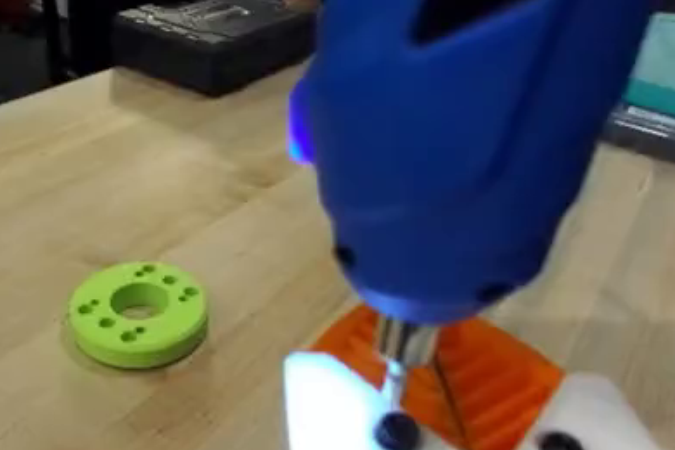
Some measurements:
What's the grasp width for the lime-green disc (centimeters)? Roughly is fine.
Around 9 cm

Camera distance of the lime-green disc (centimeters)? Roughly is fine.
Around 43 cm

